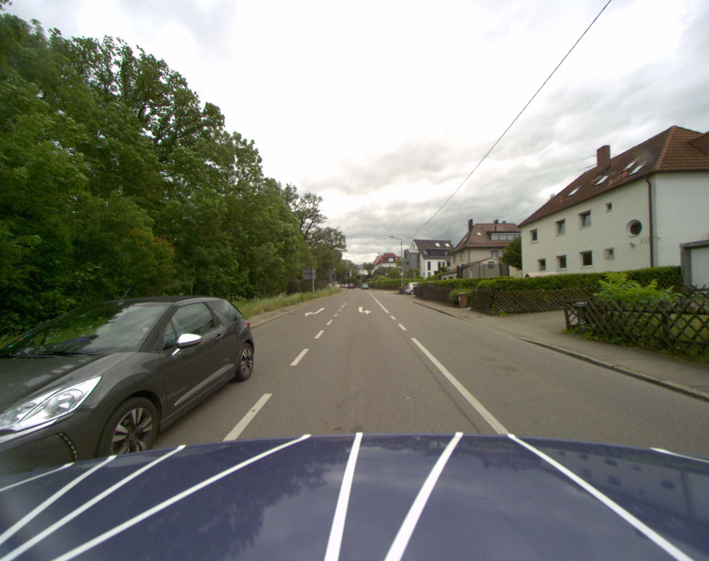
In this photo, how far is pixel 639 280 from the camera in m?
13.2

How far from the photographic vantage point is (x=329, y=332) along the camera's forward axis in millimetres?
10489

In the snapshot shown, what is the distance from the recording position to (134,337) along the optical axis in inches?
172

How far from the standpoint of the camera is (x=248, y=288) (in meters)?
26.2

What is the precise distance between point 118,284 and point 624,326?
17.5m

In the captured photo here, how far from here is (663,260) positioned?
15.6 metres

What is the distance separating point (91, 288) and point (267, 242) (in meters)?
17.0

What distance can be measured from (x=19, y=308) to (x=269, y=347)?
334 inches

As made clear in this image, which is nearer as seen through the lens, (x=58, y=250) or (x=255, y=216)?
(x=58, y=250)

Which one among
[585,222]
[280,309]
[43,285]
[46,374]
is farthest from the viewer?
[585,222]

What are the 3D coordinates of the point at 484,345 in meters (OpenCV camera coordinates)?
(3.49, 1.76, 7.81)

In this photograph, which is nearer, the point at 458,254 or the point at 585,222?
the point at 585,222

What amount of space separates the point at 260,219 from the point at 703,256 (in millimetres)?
27903

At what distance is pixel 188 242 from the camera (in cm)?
1974

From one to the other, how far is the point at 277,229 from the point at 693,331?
24967 millimetres

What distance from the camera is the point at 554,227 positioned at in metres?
24.2

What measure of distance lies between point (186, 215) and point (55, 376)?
65.6 ft

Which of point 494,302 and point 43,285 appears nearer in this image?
point 43,285

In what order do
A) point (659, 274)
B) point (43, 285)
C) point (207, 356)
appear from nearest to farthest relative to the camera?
point (207, 356), point (43, 285), point (659, 274)

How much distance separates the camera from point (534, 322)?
11105 millimetres

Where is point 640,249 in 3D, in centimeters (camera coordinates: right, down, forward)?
(1639, -175, 1662)

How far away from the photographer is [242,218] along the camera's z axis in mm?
27438

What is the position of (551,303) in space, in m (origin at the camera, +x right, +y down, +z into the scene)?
(8.84, 1.04, 13.03)
